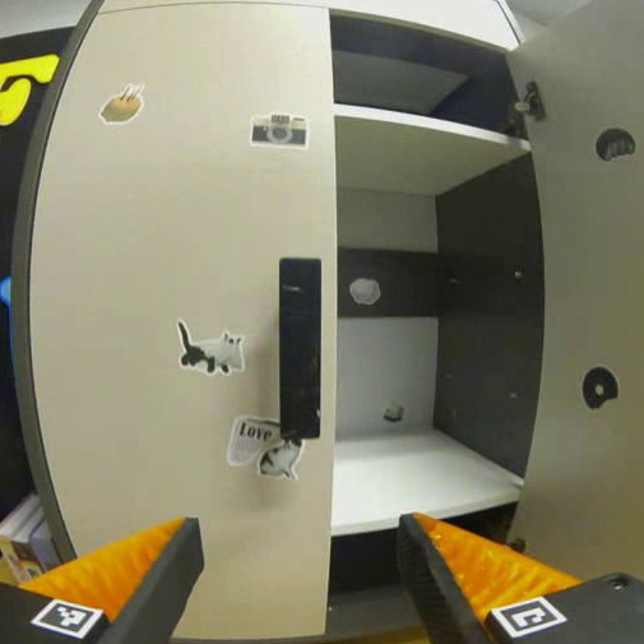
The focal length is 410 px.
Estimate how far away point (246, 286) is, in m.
0.316
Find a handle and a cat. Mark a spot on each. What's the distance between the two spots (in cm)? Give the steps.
Handle: at (297, 270), depth ≈ 28.0 cm
Cat: at (218, 353), depth ≈ 31.5 cm
Difference across the image ≈ 9.2 cm
Depth difference = 31.5 - 28.0 = 3.5 cm
Straight-line distance = sqrt(difference across the image^2 + depth difference^2) = sqrt(9.2^2 + 3.5^2) = 9.8 cm
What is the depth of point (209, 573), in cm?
32.6
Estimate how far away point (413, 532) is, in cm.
12.7
